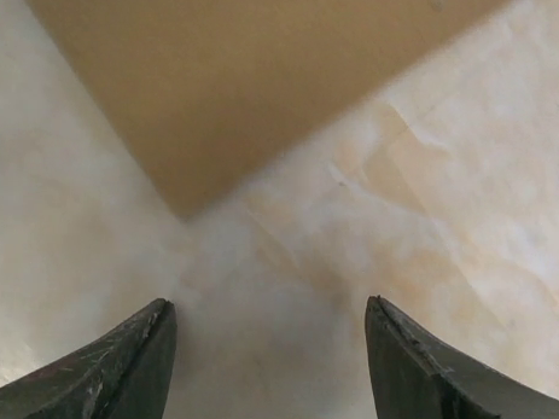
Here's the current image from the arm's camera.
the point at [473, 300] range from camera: 17.9 centimeters.
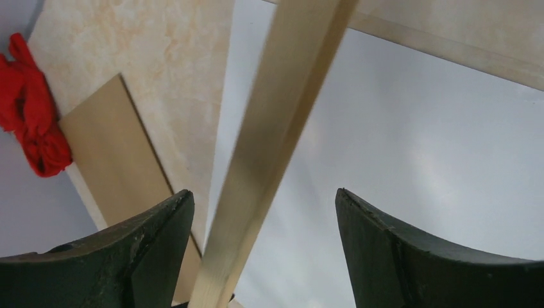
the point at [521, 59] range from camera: 15.0 centimeters.
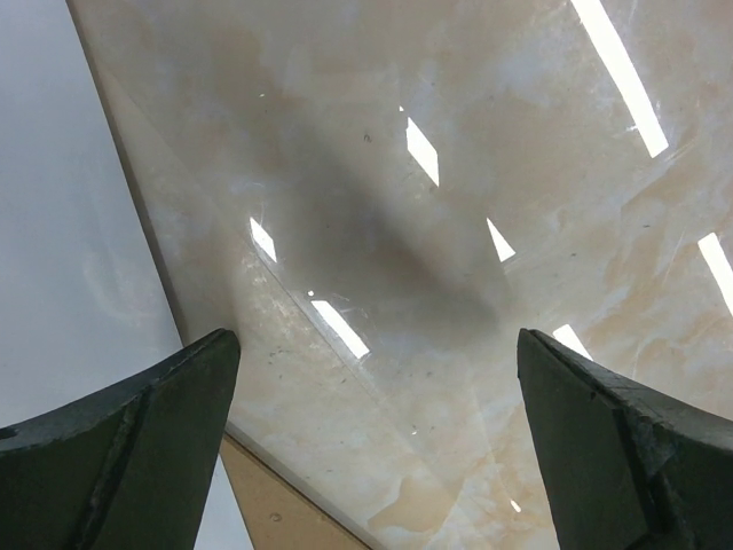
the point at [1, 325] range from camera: 14.5 centimeters.
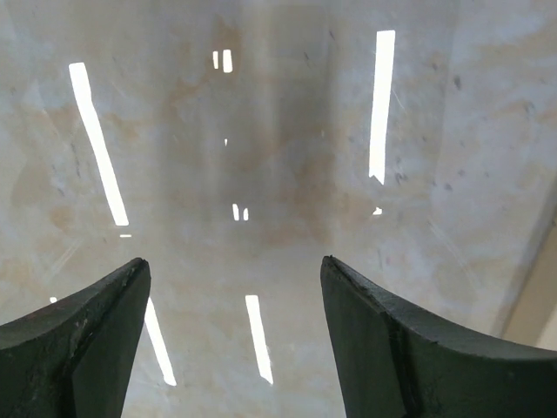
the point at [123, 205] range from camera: 17.2 centimeters.
